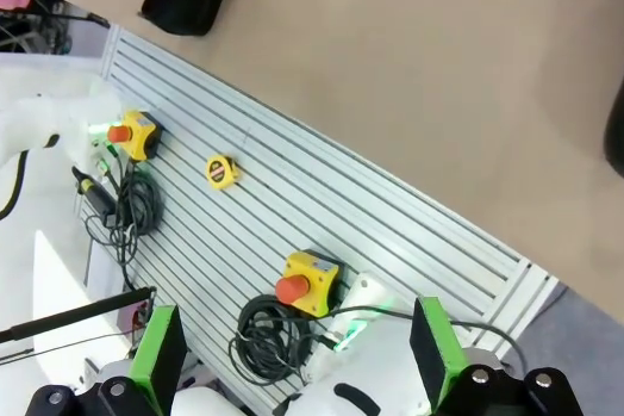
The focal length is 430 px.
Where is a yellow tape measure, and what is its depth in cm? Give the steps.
Location: (222, 171)
Opposite edges: (214, 155), (229, 185)
Span in the image = sqrt((229 - 214)**2 + (185 - 155)**2) = 34 px
Physical span ~ 6.1 cm
Distance = focal length * physical span / span in the image = 430 * 6.1 / 34 = 77.1 cm
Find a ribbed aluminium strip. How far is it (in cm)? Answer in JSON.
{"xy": [386, 228], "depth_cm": 61.3}
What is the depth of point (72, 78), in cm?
187.8
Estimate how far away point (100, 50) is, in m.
2.375
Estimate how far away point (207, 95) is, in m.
0.792
